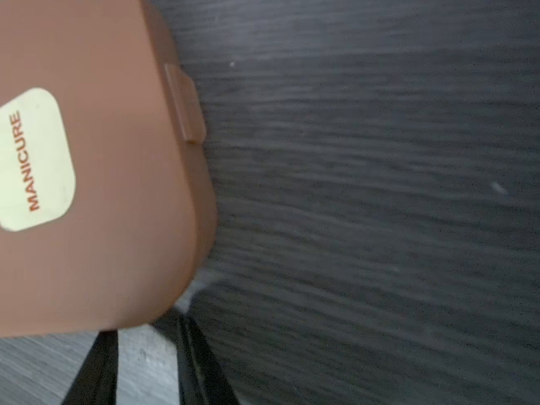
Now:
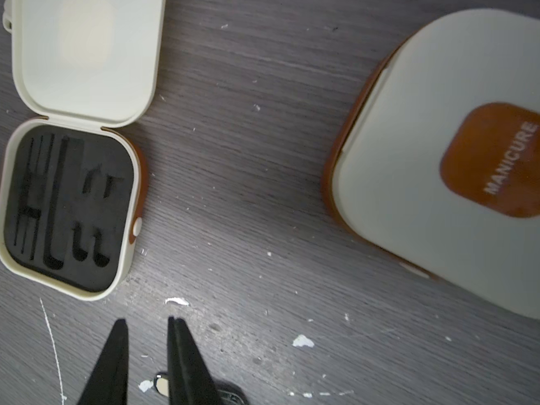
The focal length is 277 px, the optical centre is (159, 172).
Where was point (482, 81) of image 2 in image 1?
out of view
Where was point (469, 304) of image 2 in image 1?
out of view
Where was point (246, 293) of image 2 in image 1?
out of view
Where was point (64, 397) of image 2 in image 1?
out of view
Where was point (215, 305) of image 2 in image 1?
out of view
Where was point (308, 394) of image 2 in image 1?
out of view
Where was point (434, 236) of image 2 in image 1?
out of view
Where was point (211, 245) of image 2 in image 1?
out of view
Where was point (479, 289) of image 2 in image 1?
out of view
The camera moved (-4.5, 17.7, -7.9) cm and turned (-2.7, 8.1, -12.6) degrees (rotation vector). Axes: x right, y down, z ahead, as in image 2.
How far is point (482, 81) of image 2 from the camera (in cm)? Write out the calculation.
In image 1: out of view, so can't triangulate
Depth by eye ≈ 11.8 cm
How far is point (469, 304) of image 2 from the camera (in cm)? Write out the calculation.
In image 1: out of view, so can't triangulate
Depth by eye ≈ 13.9 cm
